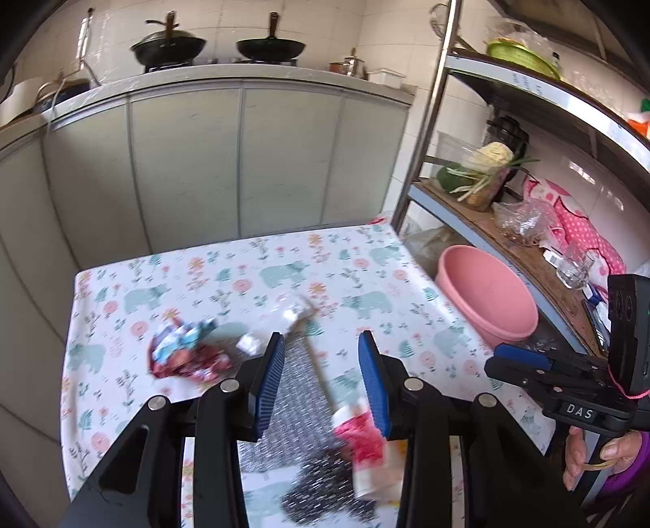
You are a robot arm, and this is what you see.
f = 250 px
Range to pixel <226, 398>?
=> 2.8 in
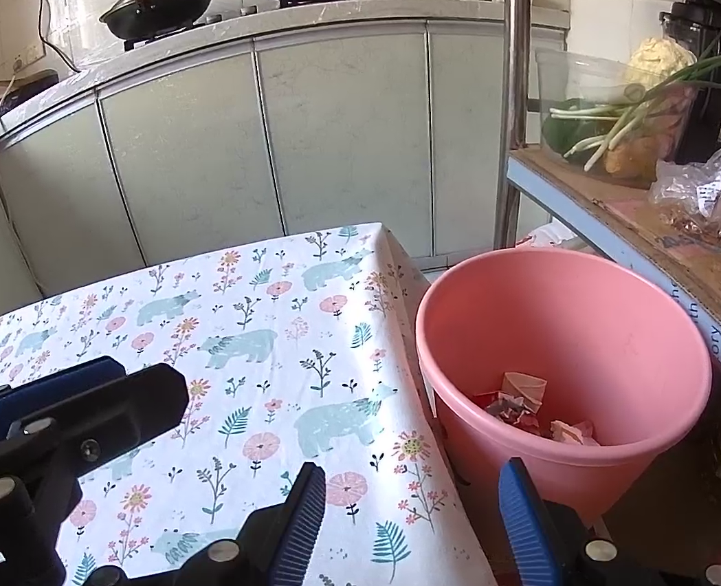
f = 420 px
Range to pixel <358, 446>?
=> 8.8 in
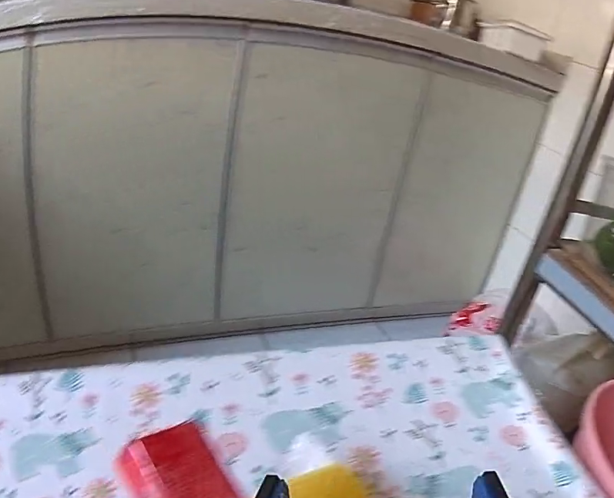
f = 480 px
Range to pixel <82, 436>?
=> 11.1 in
